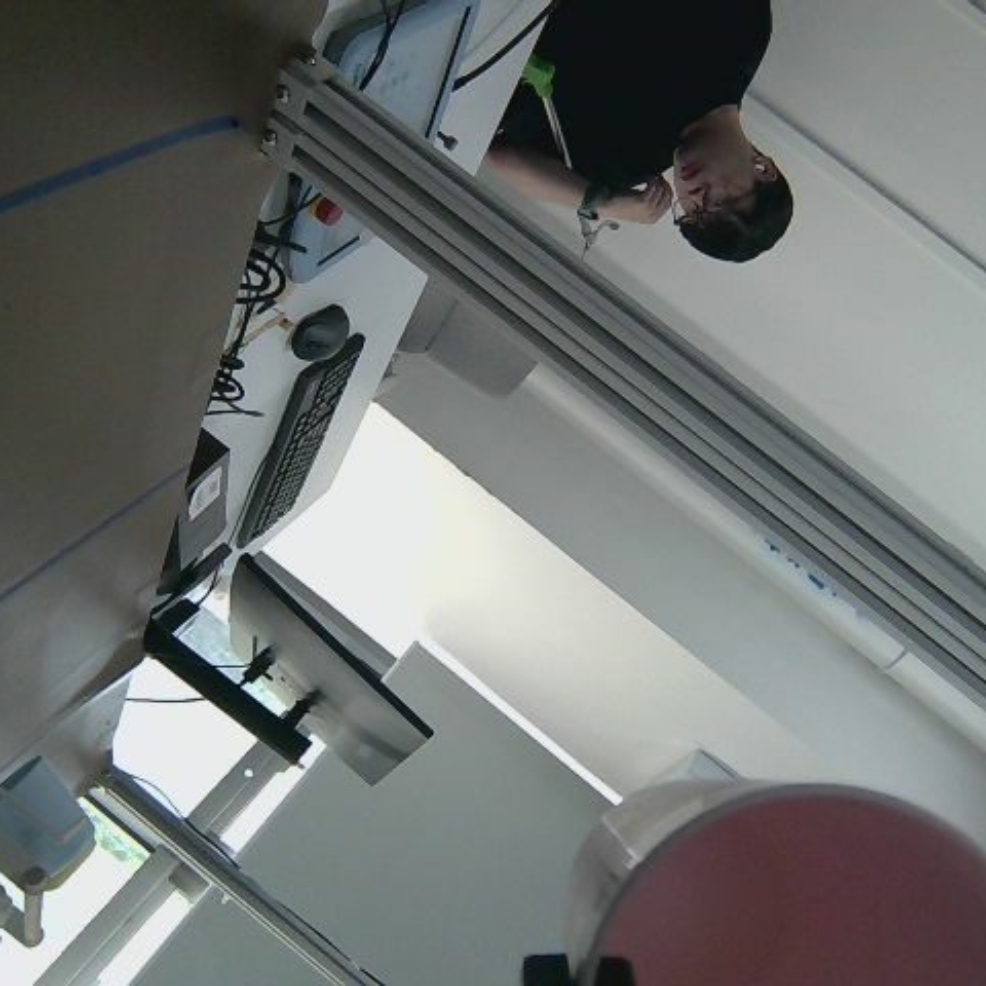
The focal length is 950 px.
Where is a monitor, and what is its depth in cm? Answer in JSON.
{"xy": [327, 666], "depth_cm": 117.6}
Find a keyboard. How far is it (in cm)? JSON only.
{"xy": [313, 385], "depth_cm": 141.5}
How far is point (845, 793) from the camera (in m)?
0.25
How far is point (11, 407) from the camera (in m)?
0.61
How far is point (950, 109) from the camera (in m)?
2.12
